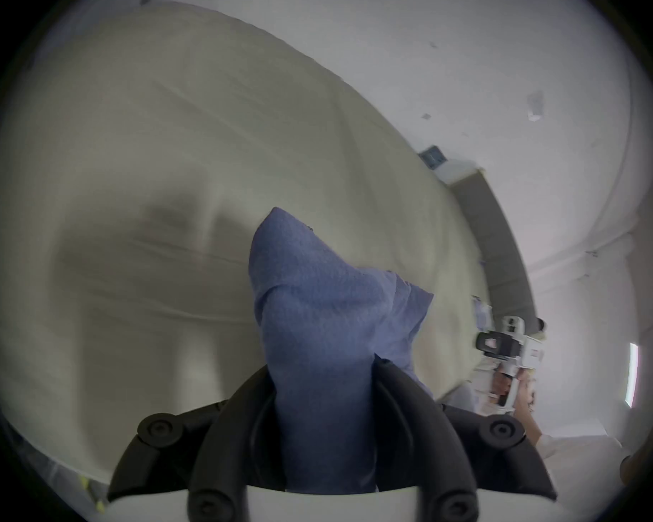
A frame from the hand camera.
Estimate the camera's range to the spot at (442, 153).
[1] 26.5 cm
[2] 51.6 cm
[3] 13.6 cm
[4] 100.7 cm
[4]
The spot at (506, 267) to the spot at (399, 121), how far?
[1] 106.4 cm
[2] 59.5 cm
[1]
Tell me the distance between the camera and the spot at (399, 121).
[1] 87.4 cm
[2] 19.6 cm
[3] 53.1 cm
[4] 32.3 cm
[1]
What is the depth value of the spot at (466, 177)?
[1] 114.3 cm
[2] 70.8 cm
[3] 43.8 cm
[1]
The spot at (460, 178) — depth?
[1] 115.6 cm
[2] 291.5 cm
[3] 183.6 cm
[1]
